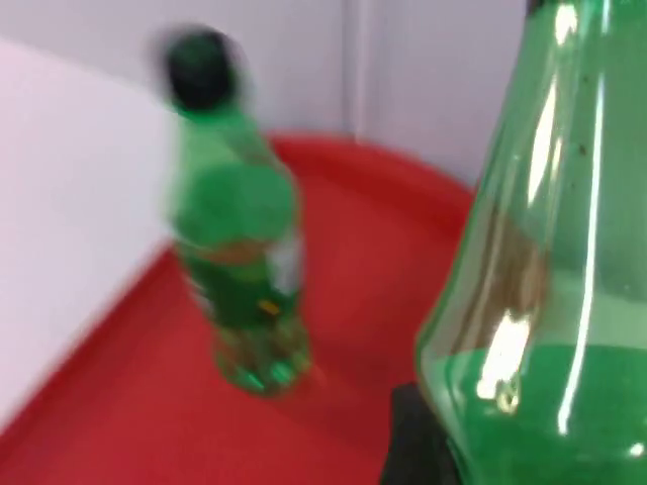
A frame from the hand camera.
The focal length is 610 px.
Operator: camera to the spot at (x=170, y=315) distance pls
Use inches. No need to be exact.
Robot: Approx. 17 inches
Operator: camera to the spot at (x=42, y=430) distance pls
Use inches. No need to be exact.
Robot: Approx. 15 inches
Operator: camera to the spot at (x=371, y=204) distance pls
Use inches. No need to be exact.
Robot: Approx. 19 inches
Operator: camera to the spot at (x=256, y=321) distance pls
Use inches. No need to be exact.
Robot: Approx. 12 inches
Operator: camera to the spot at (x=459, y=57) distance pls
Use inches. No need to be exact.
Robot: Approx. 15 inches
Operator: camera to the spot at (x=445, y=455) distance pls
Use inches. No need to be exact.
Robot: Approx. 3 inches
